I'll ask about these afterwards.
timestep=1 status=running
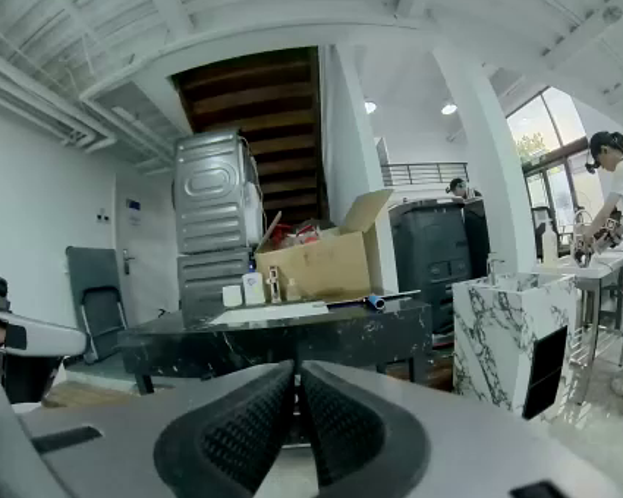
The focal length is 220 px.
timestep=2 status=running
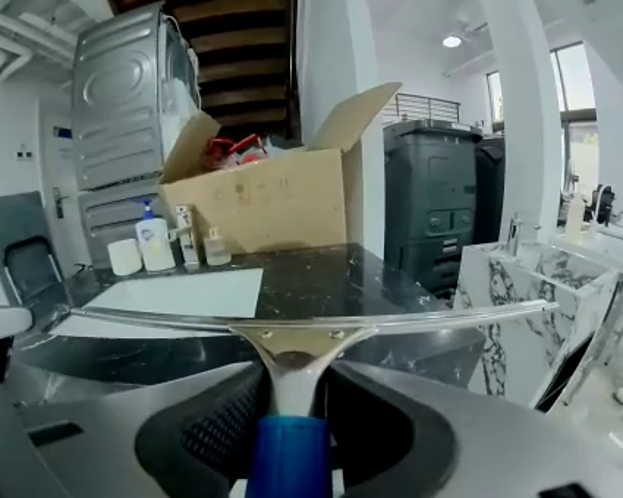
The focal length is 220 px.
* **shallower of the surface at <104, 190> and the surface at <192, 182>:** the surface at <192, 182>
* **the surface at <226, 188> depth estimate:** 2ft
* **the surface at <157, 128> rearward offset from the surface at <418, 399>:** 2ft
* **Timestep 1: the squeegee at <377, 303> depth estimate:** 2ft
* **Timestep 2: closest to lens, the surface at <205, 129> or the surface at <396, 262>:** the surface at <205, 129>
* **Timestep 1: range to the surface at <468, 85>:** 4ft
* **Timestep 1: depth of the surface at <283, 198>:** 10ft
